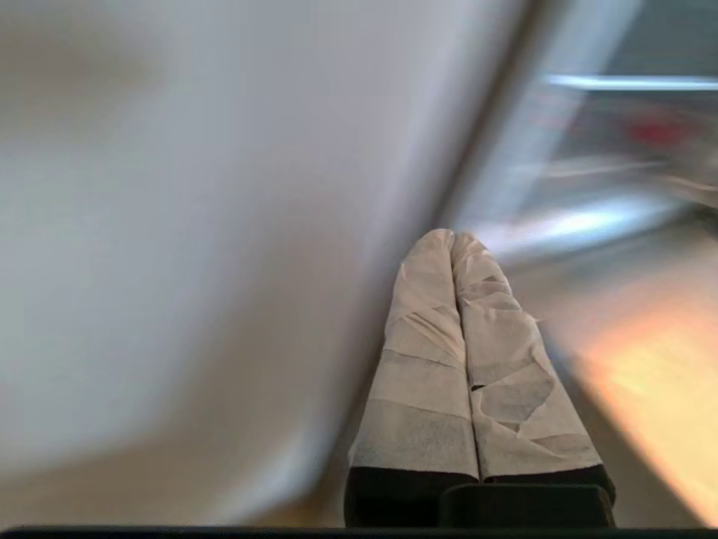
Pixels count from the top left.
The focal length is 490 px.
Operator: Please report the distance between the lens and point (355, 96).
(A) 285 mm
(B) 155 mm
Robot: (A)
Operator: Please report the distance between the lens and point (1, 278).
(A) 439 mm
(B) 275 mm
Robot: (B)
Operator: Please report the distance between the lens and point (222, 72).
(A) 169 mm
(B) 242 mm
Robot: (B)
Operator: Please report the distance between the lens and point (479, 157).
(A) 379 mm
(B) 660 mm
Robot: (A)
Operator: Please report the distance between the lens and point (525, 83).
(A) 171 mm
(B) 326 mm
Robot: (B)
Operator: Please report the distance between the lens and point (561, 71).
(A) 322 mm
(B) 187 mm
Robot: (A)
